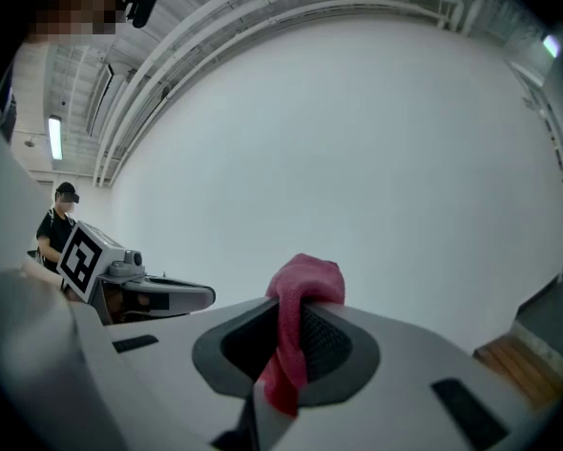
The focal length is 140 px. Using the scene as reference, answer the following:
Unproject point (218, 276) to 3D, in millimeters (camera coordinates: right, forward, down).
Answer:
(-361, 773, 291)

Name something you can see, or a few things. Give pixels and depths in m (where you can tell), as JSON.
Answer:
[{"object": "cloth", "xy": [306, 278], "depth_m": 0.101}, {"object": "person", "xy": [57, 226]}]

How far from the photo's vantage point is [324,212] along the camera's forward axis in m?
0.554

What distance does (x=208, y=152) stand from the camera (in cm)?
80.1

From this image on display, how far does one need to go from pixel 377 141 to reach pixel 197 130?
112.7 centimetres

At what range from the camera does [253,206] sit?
67.8 centimetres

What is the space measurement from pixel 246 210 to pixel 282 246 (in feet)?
0.824

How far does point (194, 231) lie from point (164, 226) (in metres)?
0.417

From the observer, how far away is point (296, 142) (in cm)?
59.5

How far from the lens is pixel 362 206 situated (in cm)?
50.0

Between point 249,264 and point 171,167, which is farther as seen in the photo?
point 171,167

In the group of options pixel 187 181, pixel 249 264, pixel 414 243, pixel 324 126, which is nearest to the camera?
pixel 414 243

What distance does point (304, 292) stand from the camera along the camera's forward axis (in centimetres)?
9.7

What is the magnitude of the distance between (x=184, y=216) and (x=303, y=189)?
31.99 inches

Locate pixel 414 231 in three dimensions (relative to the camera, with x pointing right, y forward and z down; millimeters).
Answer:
(498, 421, 22)

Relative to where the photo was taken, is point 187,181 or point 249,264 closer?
point 249,264

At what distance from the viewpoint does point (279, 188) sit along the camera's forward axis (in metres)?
0.627

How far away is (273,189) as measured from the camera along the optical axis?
63.8cm
